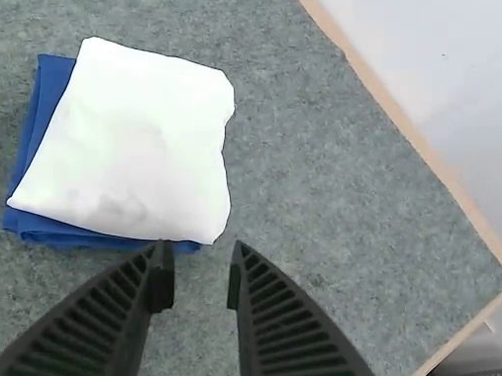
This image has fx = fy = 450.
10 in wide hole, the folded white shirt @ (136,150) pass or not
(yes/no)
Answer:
Yes
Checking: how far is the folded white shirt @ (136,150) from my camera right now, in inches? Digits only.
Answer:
11.7
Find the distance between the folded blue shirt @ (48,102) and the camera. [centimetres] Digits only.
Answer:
30.9
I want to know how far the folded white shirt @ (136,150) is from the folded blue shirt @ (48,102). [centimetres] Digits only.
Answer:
7.2
